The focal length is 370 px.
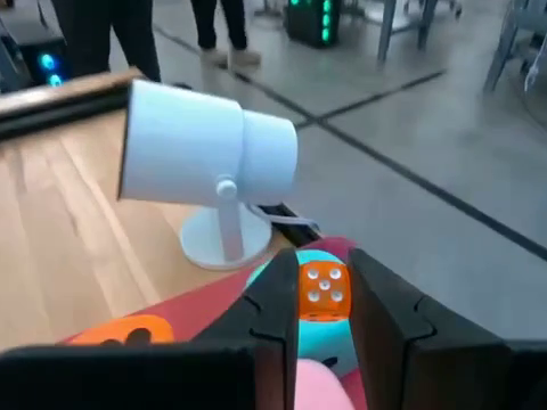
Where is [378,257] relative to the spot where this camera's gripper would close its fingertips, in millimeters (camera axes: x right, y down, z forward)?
(411, 195, 1371)

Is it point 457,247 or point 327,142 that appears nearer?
point 457,247

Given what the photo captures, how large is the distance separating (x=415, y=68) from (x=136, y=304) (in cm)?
310.1

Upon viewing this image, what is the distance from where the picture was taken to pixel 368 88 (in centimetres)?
268.3

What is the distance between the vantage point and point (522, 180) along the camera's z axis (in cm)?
181.9

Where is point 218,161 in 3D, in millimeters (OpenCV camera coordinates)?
(-45, -36, 310)

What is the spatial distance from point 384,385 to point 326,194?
1734 millimetres

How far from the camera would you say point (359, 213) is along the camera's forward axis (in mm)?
1682

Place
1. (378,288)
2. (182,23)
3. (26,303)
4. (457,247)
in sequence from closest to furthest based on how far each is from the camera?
(378,288), (26,303), (457,247), (182,23)

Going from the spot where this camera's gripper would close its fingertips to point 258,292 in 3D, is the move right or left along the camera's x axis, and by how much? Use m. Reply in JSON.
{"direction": "left", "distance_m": 0.019}

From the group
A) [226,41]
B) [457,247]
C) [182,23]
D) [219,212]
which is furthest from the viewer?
[182,23]

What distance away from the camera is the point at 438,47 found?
128.04 inches

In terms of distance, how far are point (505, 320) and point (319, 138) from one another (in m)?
1.341

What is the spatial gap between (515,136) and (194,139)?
7.880ft

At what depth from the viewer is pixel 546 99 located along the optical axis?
2.461 metres

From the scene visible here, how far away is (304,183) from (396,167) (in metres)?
0.505

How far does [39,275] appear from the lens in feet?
1.298

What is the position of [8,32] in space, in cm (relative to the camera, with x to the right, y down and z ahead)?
(-152.1, -99.4, 218.2)

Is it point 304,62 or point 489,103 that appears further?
point 304,62

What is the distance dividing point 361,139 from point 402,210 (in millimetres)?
633

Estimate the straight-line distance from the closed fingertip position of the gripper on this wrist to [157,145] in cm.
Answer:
21.8

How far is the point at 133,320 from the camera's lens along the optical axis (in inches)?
10.15

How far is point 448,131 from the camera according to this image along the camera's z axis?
7.199 feet

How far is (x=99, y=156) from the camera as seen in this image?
563 mm

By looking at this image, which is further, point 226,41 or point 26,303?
point 226,41

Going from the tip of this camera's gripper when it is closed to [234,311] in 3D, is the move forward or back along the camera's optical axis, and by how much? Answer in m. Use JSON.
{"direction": "back", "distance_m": 0.040}

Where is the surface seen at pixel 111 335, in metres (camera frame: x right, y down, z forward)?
(-0.107, 0.086, 0.249)
